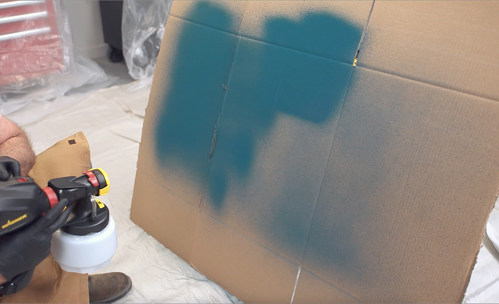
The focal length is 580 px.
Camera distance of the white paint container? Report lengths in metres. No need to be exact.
~1.2 m
